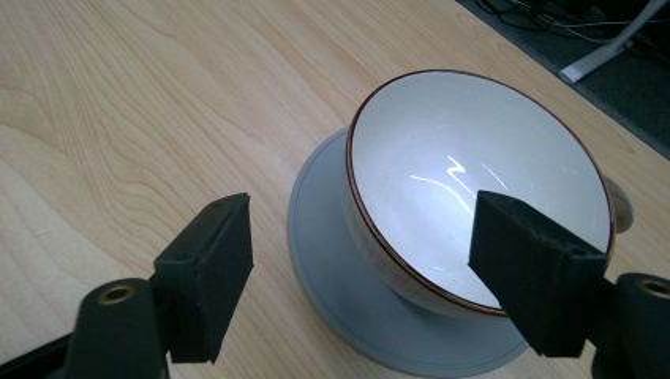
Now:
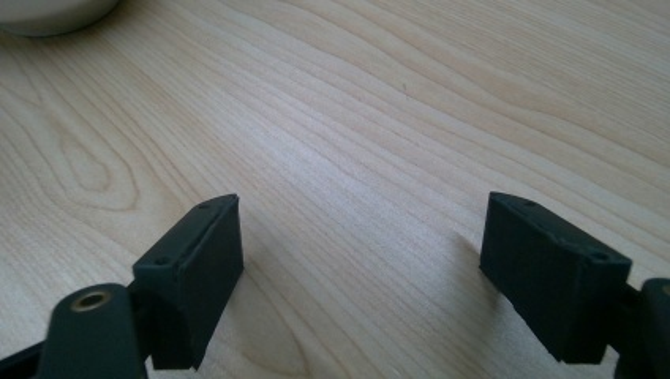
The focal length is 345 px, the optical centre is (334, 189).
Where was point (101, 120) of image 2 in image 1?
out of view
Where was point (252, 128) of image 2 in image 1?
out of view
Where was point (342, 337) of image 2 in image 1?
out of view
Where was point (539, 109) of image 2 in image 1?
out of view
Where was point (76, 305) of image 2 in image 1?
on the gripper
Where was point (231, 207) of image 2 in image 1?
on the gripper
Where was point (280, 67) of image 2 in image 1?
out of view
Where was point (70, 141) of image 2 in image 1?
out of view
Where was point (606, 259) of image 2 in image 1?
on the gripper
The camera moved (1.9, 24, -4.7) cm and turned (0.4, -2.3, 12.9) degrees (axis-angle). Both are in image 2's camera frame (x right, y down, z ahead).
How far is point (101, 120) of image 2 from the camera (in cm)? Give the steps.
In image 1: out of view, so can't triangulate
Depth by eye ~ 13.1 cm
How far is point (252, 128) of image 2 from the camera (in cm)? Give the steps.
In image 1: out of view, so can't triangulate
Depth by eye ~ 13.0 cm
